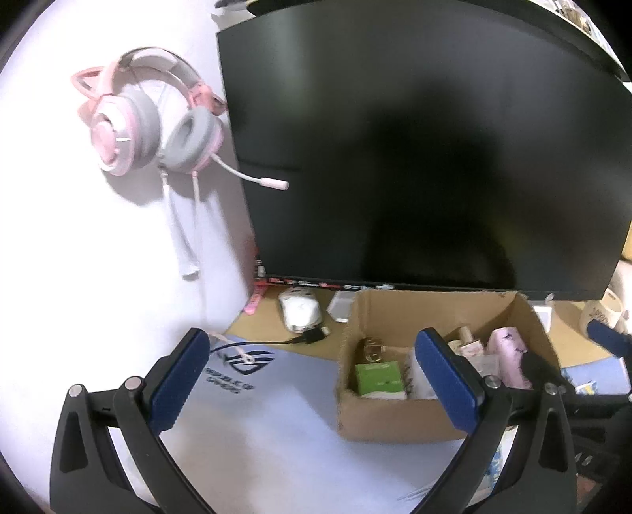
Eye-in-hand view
hey which is further back, the point at (138, 278) or the point at (506, 186)
1) the point at (506, 186)
2) the point at (138, 278)
Answer: 2
So how far away from us is the point at (152, 156) in this picture?
1) 89 mm
2) 135 mm
3) 204 mm
4) 59 mm
Answer: 3
how far away is the point at (474, 266) from the point at (506, 186)
1) 73 mm
2) 105 mm
Answer: 2
At what distance from the camera does the point at (142, 133) appear?
1) 309 mm
2) 169 mm
3) 565 mm
4) 92 mm
Answer: 2
